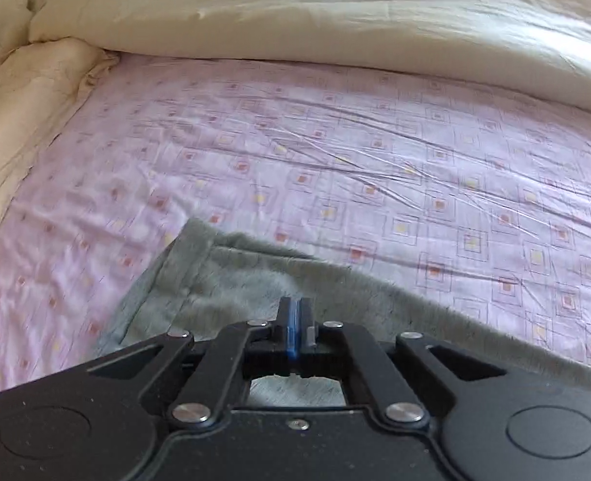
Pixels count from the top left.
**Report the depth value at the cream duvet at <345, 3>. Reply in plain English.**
The distance from the camera to the cream duvet at <345, 3> is 54.0 cm.

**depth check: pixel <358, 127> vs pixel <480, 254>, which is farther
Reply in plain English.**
Comparing pixel <358, 127> with pixel <480, 254>, the object at greater depth is pixel <358, 127>.

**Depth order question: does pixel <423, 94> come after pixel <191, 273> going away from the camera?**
yep

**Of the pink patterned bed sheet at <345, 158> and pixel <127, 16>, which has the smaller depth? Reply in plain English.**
Out of the pink patterned bed sheet at <345, 158> and pixel <127, 16>, closest to the camera is the pink patterned bed sheet at <345, 158>.

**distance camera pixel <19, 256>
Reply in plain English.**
In camera coordinates, pixel <19, 256> has a depth of 38.2 cm.

